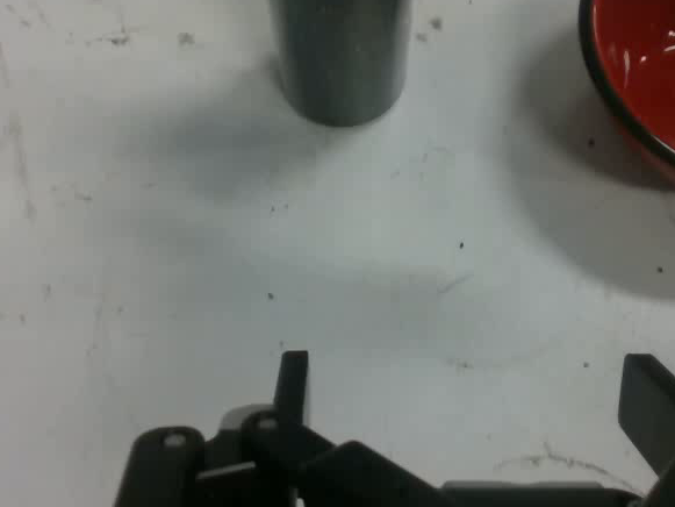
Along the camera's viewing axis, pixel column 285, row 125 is 0.357 m out.
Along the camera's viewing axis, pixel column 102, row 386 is 0.313 m out.
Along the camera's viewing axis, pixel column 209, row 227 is 0.339 m out.
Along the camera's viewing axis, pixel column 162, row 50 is 0.379 m out.
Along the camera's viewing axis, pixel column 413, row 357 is 0.312 m out.
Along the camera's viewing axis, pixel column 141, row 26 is 0.386 m out.
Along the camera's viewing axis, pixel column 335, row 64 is 0.307 m out.
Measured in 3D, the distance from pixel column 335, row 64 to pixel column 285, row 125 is 0.059 m.
